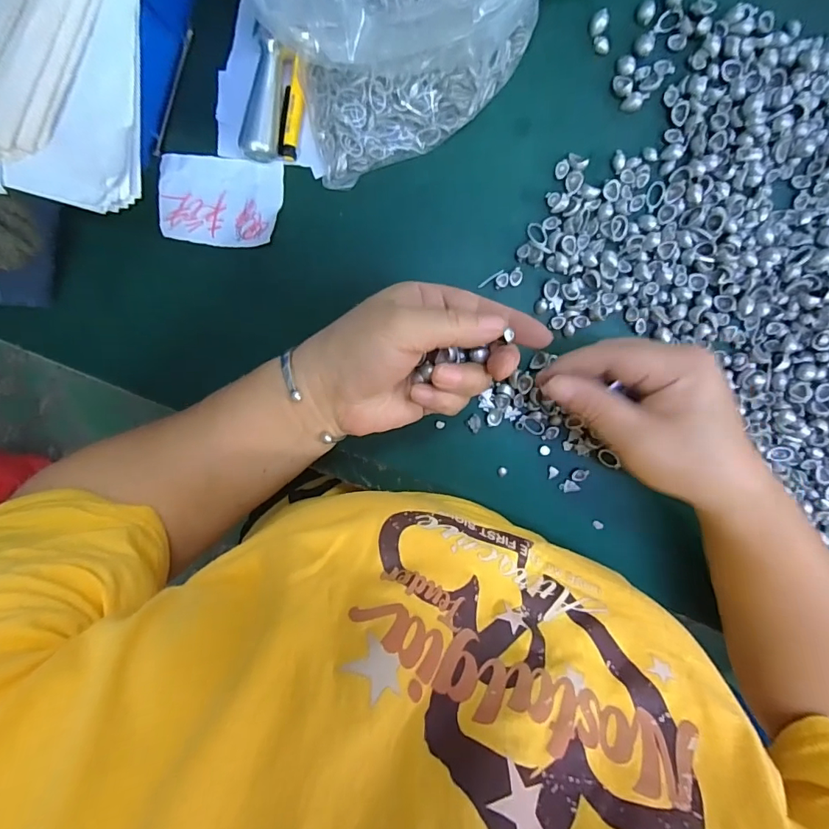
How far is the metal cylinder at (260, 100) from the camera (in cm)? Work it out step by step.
Edge pixels: (266, 35), (257, 161)
Actual size: about 7.5 cm
Size in pixels = sqrt((266 - 257)^2 + (161 - 35)^2) = 126 px
Focal length: about 470 px
Depth = focal length * actual size / size in pixels = 470 * 7.5 / 126 = 28.0 cm
